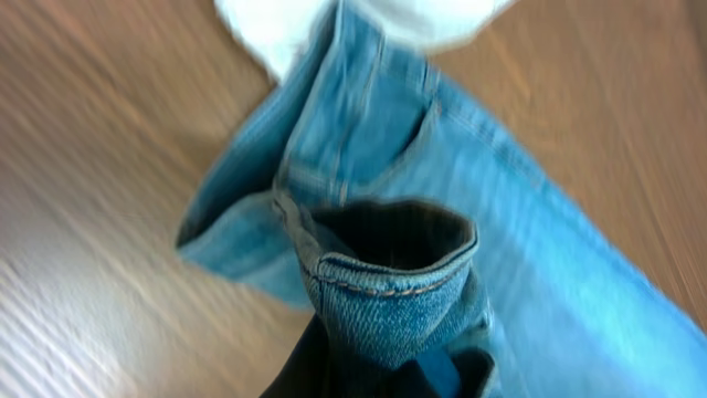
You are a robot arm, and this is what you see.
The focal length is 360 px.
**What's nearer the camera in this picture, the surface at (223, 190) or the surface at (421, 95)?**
The surface at (223, 190).

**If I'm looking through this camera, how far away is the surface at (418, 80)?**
29.9 cm.

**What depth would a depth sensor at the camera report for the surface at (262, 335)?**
27.2 cm.

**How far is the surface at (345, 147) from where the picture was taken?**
28.3 cm.

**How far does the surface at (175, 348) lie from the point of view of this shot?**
25.1 cm.

